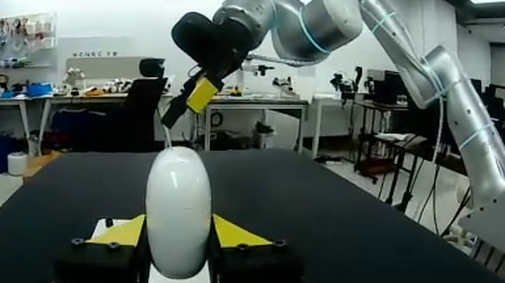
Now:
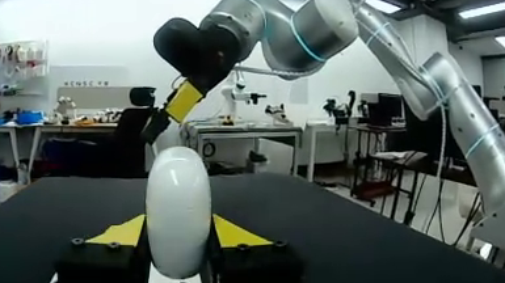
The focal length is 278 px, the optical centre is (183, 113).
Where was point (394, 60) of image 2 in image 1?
[397, 50]
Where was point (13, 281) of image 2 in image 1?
[50, 255]
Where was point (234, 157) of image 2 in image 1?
[241, 127]
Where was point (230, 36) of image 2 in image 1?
[242, 28]
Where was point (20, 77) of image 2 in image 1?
[28, 50]
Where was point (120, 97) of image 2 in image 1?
[129, 67]
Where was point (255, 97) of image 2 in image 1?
[262, 69]
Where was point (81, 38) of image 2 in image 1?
[90, 9]
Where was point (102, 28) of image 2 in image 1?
out of view
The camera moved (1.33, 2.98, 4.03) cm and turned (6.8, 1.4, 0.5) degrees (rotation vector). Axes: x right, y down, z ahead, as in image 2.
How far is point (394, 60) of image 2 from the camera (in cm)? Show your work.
Same point in image 1: (397, 50)
Lens distortion: too large to triangulate
Estimated depth ≈ 54.2 cm
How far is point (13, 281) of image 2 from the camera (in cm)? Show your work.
Same point in image 1: (50, 255)
Lens distortion: too large to triangulate
Estimated depth ≈ 22.2 cm
